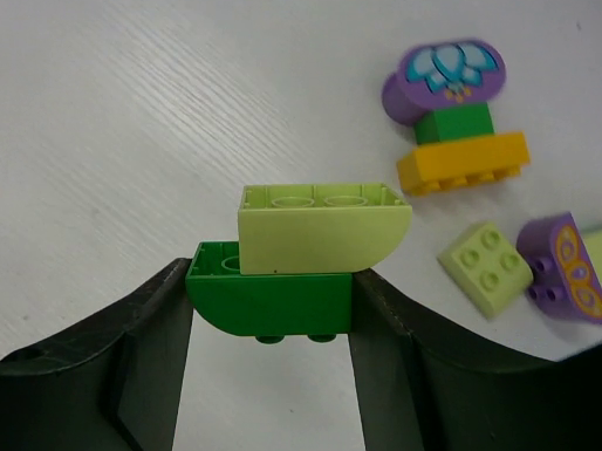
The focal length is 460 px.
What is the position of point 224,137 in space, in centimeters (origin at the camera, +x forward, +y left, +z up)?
(27.0, 4.6, 5.2)

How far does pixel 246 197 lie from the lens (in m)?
0.143

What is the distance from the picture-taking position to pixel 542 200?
29.0cm

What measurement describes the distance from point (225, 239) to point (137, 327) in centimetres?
17.5

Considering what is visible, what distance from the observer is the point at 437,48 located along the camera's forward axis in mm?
258

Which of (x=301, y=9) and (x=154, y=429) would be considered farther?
(x=301, y=9)

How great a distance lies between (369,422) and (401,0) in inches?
10.48

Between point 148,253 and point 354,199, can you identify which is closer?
point 354,199

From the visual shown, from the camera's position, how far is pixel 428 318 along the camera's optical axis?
97 millimetres

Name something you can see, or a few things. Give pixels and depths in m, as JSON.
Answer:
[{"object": "light green brick", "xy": [321, 229], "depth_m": 0.128}, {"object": "dark green brick", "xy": [269, 301], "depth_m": 0.133}]

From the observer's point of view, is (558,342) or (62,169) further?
(558,342)

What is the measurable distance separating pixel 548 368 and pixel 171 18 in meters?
0.289

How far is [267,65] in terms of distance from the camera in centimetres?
27.8

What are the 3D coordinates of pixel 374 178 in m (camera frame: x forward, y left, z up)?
(0.278, -0.043, 0.028)

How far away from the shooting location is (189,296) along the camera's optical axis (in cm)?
13.3

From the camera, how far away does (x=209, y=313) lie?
134mm

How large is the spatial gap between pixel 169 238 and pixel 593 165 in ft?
0.864

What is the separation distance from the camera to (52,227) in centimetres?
25.2
